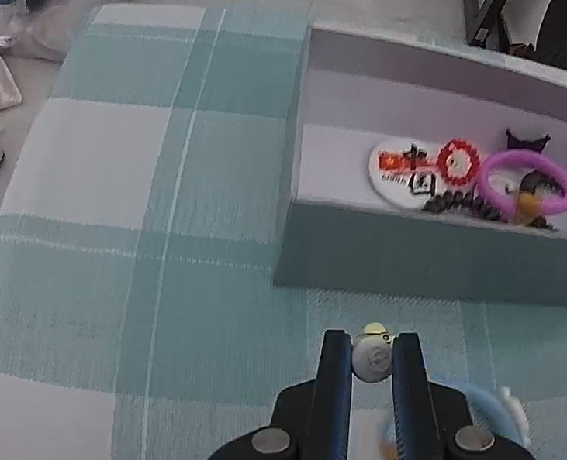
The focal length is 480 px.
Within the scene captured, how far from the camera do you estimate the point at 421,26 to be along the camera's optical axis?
1.08 m

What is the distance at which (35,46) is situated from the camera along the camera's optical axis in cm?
79.4

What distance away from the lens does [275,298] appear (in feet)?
0.65

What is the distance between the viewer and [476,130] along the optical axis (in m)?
0.24

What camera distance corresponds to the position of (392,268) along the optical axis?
0.595ft

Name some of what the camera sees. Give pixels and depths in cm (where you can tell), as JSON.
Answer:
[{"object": "checked teal tablecloth", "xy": [152, 247], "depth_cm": 20.3}, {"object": "purple ring", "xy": [524, 177]}, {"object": "open grey box", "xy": [447, 274], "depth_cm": 18.3}, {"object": "red bead ring", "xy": [458, 158]}]

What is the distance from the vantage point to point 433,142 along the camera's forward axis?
9.86 inches

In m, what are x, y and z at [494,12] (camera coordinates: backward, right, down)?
(-0.935, 0.464, -0.507)

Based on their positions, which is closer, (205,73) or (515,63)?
(205,73)

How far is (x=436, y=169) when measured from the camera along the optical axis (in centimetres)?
23.6

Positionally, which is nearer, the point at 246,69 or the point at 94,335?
the point at 94,335

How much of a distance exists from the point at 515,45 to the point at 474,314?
33.40 inches

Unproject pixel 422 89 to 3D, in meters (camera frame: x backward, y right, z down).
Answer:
(-0.223, 0.067, -0.070)

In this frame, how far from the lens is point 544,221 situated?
0.22 metres

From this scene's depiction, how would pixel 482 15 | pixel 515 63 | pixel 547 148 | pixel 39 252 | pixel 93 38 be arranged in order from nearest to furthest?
1. pixel 39 252
2. pixel 547 148
3. pixel 93 38
4. pixel 515 63
5. pixel 482 15

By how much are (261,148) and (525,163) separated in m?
0.14

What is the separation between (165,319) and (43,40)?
0.82 m

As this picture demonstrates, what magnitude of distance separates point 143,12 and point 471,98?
0.21 meters
